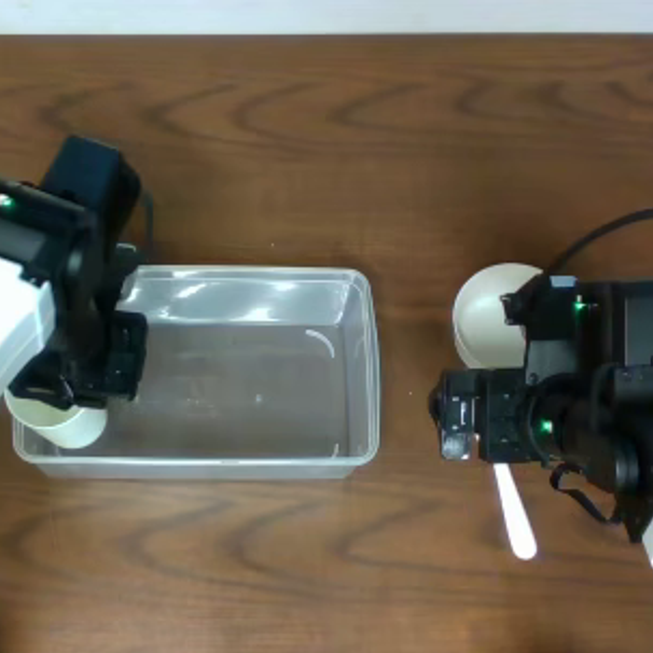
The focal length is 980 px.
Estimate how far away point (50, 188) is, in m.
0.602
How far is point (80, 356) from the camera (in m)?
0.654
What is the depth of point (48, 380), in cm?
69.2
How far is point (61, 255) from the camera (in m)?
0.518
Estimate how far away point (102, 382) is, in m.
0.687
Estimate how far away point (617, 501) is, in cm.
56.3
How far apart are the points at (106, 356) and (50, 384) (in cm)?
4.4
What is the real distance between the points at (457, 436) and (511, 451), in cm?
4.0
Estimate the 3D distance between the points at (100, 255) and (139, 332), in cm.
13.4
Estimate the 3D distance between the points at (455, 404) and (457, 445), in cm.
3.2
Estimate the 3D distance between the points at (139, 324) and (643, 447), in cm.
33.7
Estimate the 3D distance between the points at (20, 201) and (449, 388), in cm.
34.3
